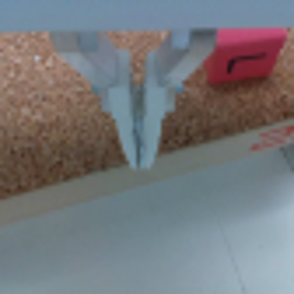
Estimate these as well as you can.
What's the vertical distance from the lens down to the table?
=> 0.290m
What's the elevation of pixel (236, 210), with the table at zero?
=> 0.000m
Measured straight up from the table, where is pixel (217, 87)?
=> 0.113m
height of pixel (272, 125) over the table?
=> 0.110m
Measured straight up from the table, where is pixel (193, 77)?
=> 0.113m
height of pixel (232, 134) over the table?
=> 0.111m
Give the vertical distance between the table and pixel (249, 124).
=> 0.113m
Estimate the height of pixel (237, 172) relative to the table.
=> 0.000m
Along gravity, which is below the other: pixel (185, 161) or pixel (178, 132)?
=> pixel (185, 161)
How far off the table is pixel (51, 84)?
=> 0.110m
